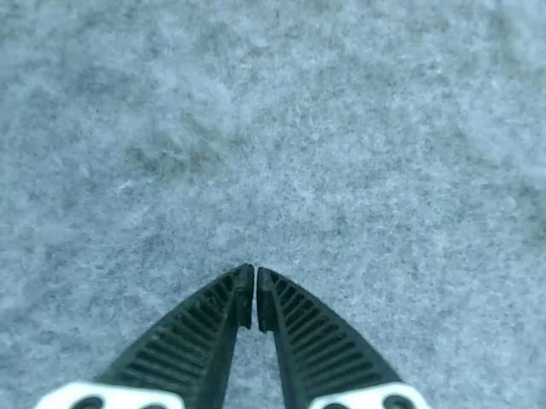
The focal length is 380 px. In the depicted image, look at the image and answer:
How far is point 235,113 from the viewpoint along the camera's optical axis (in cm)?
14.4

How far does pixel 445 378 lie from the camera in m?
0.128

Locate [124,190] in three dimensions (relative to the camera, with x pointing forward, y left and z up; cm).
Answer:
(14.1, 5.8, 0.5)

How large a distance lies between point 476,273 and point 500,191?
1.19 inches

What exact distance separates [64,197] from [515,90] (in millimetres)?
170

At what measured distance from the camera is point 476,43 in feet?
0.473

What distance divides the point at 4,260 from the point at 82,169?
0.043 metres

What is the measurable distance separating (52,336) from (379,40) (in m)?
0.160

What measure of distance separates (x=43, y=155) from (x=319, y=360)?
4.96 inches

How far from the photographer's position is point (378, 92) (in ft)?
0.469

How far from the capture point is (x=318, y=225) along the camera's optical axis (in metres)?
0.137

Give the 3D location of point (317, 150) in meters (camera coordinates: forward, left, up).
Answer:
(0.141, -0.013, 0.020)

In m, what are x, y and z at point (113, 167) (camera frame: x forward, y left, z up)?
(0.143, 0.062, 0.014)

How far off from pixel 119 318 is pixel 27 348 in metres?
0.034

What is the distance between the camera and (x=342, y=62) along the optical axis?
0.145 m

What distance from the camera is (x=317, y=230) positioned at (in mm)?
137

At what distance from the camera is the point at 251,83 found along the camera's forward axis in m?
0.145

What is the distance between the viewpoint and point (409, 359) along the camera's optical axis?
130 millimetres
